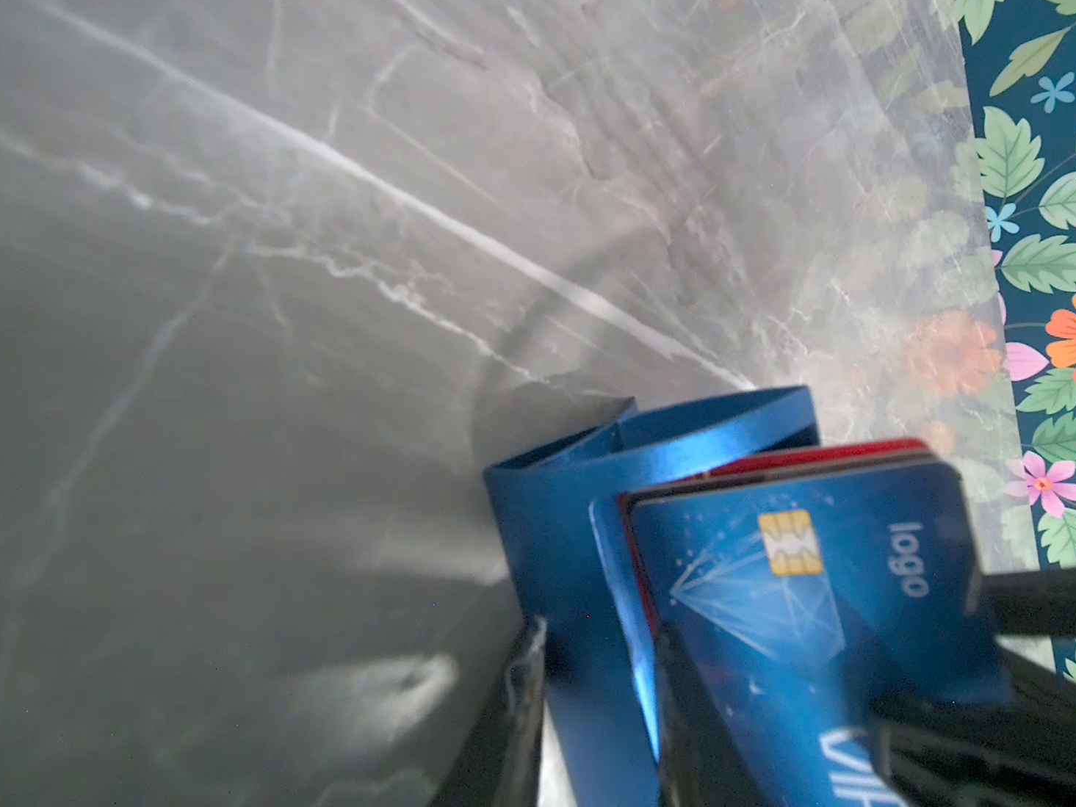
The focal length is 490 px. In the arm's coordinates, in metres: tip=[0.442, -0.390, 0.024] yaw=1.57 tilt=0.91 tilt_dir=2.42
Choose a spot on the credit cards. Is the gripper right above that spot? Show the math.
Credit cards: at (799, 574)
Spot straight below the gripper: (607, 646)
Error right in the image ≈ 0.007 m
Error up in the image ≈ 0.017 m
Image right, in the arm's axes = (cos(yaw), sin(yaw)) = (cos(1.57), sin(1.57)) = (0.001, 1.000)
Image up, in the arm's axes = (-sin(yaw), cos(yaw)) = (-1.000, 0.001)
Move = error right * image right + error up * image up = 0.007 * (0.001, 1.000) + 0.017 * (-1.000, 0.001) = (-0.017, 0.007) m
Target = tip + move = (0.442, -0.390) + (-0.017, 0.007) = (0.425, -0.383) m
Distance to move = sqrt((-0.017)^2 + 0.007^2) = 0.018 m
Lined up (within 0.02 m)? 0.018 < 0.02, so yes
